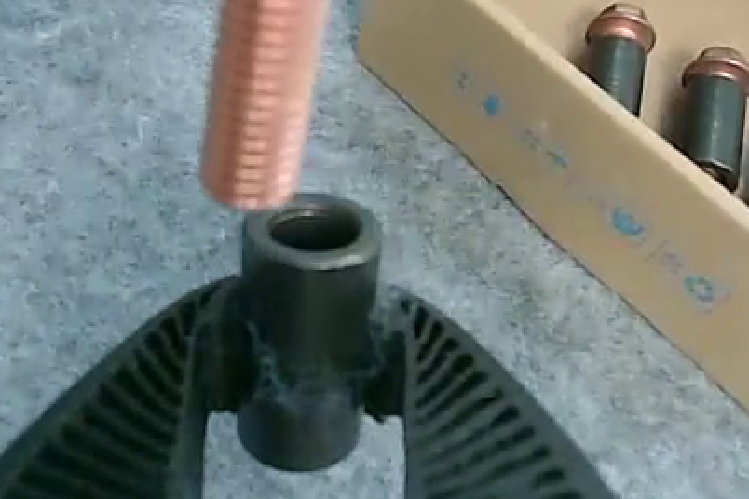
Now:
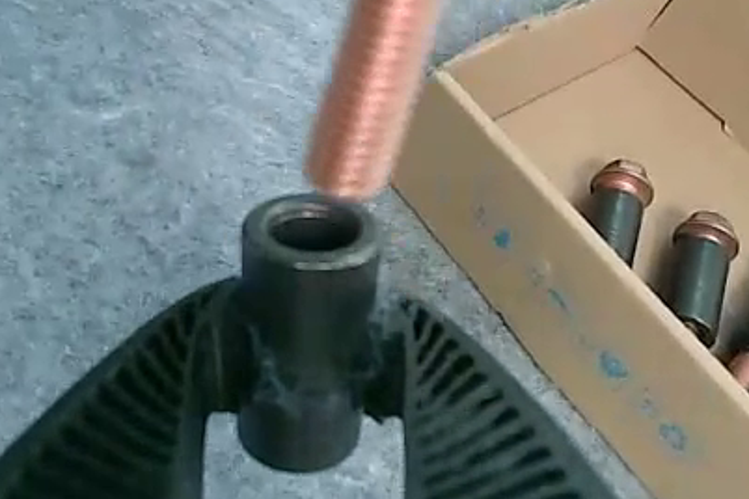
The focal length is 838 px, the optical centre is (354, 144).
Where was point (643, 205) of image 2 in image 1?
[646, 50]
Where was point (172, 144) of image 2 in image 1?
[120, 55]
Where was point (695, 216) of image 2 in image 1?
[705, 54]
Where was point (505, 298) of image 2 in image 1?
[504, 170]
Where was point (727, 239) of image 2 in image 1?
[742, 73]
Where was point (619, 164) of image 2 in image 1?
[615, 9]
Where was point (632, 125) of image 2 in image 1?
out of view
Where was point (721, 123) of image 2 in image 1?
out of view
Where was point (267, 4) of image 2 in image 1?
out of view
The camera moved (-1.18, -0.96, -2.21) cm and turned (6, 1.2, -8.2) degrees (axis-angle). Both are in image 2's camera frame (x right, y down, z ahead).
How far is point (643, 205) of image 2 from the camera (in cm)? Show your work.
Match in image 1: (646, 50)
Lens distortion: small
Corrected for the turn = (646, 50) rotated by (-6, -1.2, 8.2) degrees = (630, 179)
Disparity in y = 179 - 205 = -26 px
Pixels from centre = 179 - 144 = 35 px
Depth = (focal length × move down - pixels from centre × move ahead) / disparity = (838 × (-0.96) - 35 × (-2.21)) / (-26) = (-804.48 - (-77.35)) / (-26) = -727.13 / (-26) = 28.0 cm
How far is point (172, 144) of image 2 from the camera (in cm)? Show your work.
Match in image 1: (120, 55)
Lens distortion: small
Corrected for the turn = (120, 55) rotated by (-6, -1.2, 8.2) degrees = (112, 109)
Disparity in x = 112 - 172 = -60 px
Pixels from centre = 112 - 354 = -242 px
Depth = (focal length × move right - pixels from centre × move ahead) / disparity = (838 × (-1.18) - (-242) × (-2.21)) / (-60) = (-988.84 - 534.82) / (-60) = -1523.66 / (-60) = 25.4 cm
